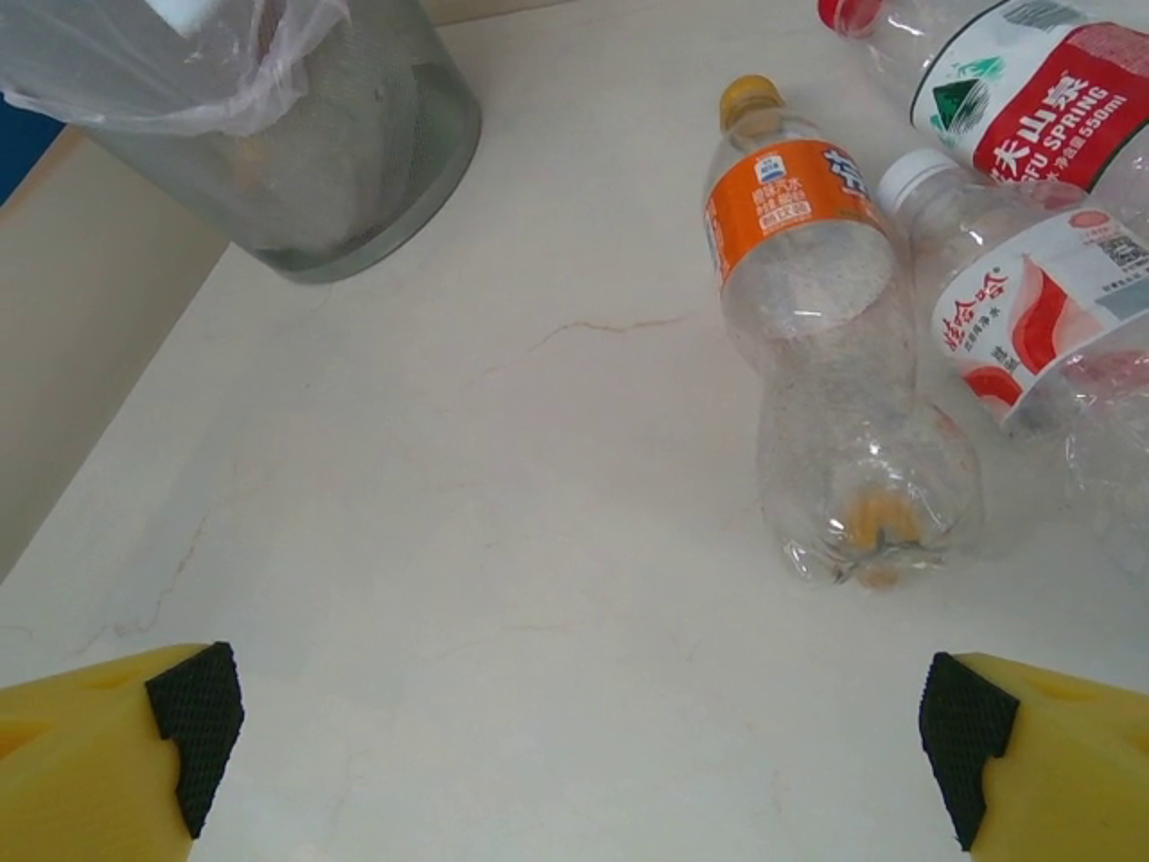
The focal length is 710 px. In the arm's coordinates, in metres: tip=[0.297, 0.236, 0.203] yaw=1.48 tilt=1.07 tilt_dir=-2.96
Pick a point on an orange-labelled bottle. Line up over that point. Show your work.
Orange-labelled bottle: at (817, 343)
Going straight down, the gripper lands at: (818, 788)
Gap right in the image ≈ 0.032 m
Gap up in the image ≈ 0.138 m
Image right, in the arm's axes = (cos(yaw), sin(yaw)) = (cos(1.48), sin(1.48)) = (0.091, 0.996)
Image up, in the arm's axes = (-sin(yaw), cos(yaw)) = (-0.996, 0.091)
Move = gap right * image right + gap up * image up = 0.032 * (0.091, 0.996) + 0.138 * (-0.996, 0.091) = (-0.135, 0.044) m
Target = tip + move = (0.297, 0.236) + (-0.135, 0.044) = (0.162, 0.280) m
Length of the move = sqrt((-0.135)^2 + 0.044^2) = 0.142 m
Lined up to begin with (within 0.02 m)? 0.142 >= 0.02, so no
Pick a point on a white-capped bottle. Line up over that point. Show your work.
White-capped bottle: at (1042, 297)
Going straight down, the gripper lands at: (818, 788)
Gap right in the image ≈ 0.101 m
Gap up in the image ≈ 0.133 m
Image right, in the arm's axes = (cos(yaw), sin(yaw)) = (cos(1.48), sin(1.48)) = (0.091, 0.996)
Image up, in the arm's axes = (-sin(yaw), cos(yaw)) = (-0.996, 0.091)
Move = gap right * image right + gap up * image up = 0.101 * (0.091, 0.996) + 0.133 * (-0.996, 0.091) = (-0.123, 0.113) m
Target = tip + move = (0.297, 0.236) + (-0.123, 0.113) = (0.174, 0.349) m
Length of the move = sqrt((-0.123)^2 + 0.113^2) = 0.167 m
Lined up to begin with (within 0.02 m)? 0.167 >= 0.02, so no
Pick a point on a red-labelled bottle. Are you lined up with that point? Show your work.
Red-labelled bottle: at (1024, 81)
Going straight down, the gripper lands at: (818, 788)
Gap right in the image ≈ 0.128 m
Gap up in the image ≈ 0.243 m
Image right, in the arm's axes = (cos(yaw), sin(yaw)) = (cos(1.48), sin(1.48)) = (0.091, 0.996)
Image up, in the arm's axes = (-sin(yaw), cos(yaw)) = (-0.996, 0.091)
Move = gap right * image right + gap up * image up = 0.128 * (0.091, 0.996) + 0.243 * (-0.996, 0.091) = (-0.230, 0.150) m
Target = tip + move = (0.297, 0.236) + (-0.230, 0.150) = (0.067, 0.386) m
Length of the move = sqrt((-0.230)^2 + 0.150^2) = 0.275 m
Lined up (within 0.02 m)? 0.275 >= 0.02, so no
